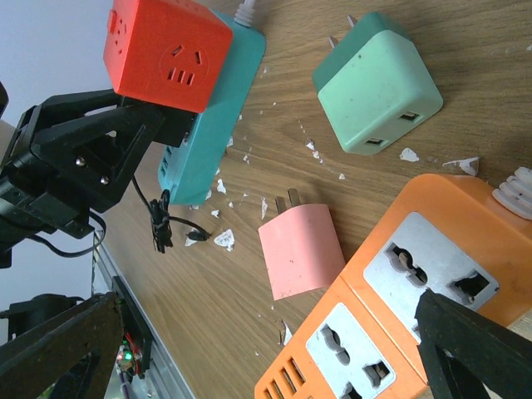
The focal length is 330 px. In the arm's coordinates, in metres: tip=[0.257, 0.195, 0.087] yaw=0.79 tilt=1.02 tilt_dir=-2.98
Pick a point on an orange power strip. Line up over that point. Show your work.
Orange power strip: pixel (399, 274)
Going straight down, the gripper lands at: (367, 291)
Error right in the image ~ 0.013 m
Error up in the image ~ 0.008 m
Image right, in the arm's axes = (cos(yaw), sin(yaw)) = (cos(0.79), sin(0.79)) = (0.704, 0.710)
Image up, in the arm's axes = (-sin(yaw), cos(yaw)) = (-0.710, 0.704)
Move = error right * image right + error up * image up = 0.013 * (0.704, 0.710) + 0.008 * (-0.710, 0.704) = (0.003, 0.015) m
New position = tip + move = (0.257, 0.195) + (0.003, 0.015) = (0.260, 0.210) m
Distance to move = sqrt(0.003**2 + 0.015**2) = 0.015 m
Lined up before the move (within 0.02 m)? 0.015 < 0.02, so yes
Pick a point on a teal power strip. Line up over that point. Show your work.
Teal power strip: pixel (212, 125)
Going straight down, the gripper lands at: (367, 291)
Error right in the image ~ -0.144 m
Error up in the image ~ 0.101 m
Image right, in the arm's axes = (cos(yaw), sin(yaw)) = (cos(0.79), sin(0.79)) = (0.704, 0.710)
Image up, in the arm's axes = (-sin(yaw), cos(yaw)) = (-0.710, 0.704)
Move = error right * image right + error up * image up = -0.144 * (0.704, 0.710) + 0.101 * (-0.710, 0.704) = (-0.173, -0.031) m
New position = tip + move = (0.257, 0.195) + (-0.173, -0.031) = (0.084, 0.164) m
Distance to move = sqrt((-0.173)**2 + (-0.031)**2) = 0.176 m
Lined up before the move (within 0.02 m)? 0.176 >= 0.02, so no
